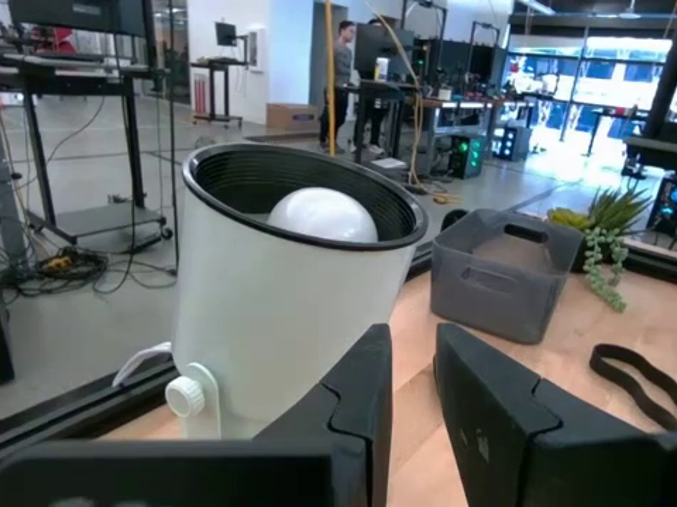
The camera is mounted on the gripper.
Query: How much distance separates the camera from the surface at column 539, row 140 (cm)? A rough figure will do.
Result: 507 centimetres
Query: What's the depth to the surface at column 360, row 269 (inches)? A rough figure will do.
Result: 7 inches
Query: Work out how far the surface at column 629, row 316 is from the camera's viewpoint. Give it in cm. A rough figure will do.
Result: 52 centimetres
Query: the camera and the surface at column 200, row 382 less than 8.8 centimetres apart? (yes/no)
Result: no
